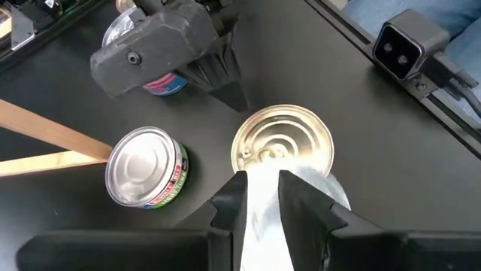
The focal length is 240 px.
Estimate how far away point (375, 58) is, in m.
0.25
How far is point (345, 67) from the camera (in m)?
0.27
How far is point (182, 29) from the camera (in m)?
0.10
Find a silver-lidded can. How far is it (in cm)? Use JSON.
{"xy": [282, 132], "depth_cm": 21.7}
